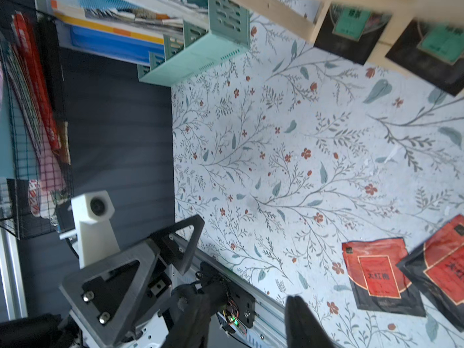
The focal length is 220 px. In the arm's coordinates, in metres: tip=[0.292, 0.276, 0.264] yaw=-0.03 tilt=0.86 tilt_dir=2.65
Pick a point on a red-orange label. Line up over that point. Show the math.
Red-orange label: at (463, 274)
Spot straight below the gripper: (401, 207)
Offset right in the picture ≈ 0.060 m
Offset up in the picture ≈ -0.054 m
Picture right, in the arm's axes = (cos(yaw), sin(yaw)) = (cos(-0.03), sin(-0.03)) = (1.000, -0.030)
Picture up, in the arm's axes = (-sin(yaw), cos(yaw)) = (0.030, 1.000)
Move = offset right · picture right + offset up · picture up = 0.060 · (1.000, -0.030) + (-0.054) · (0.030, 1.000) = (0.058, -0.056) m
Target = tip + move = (0.292, 0.276) + (0.058, -0.056) = (0.350, 0.220) m
Distance to move = √(0.058² + (-0.056)²) = 0.081 m
Lined up before moving (within 0.02 m)? 0.081 ≥ 0.02, so no
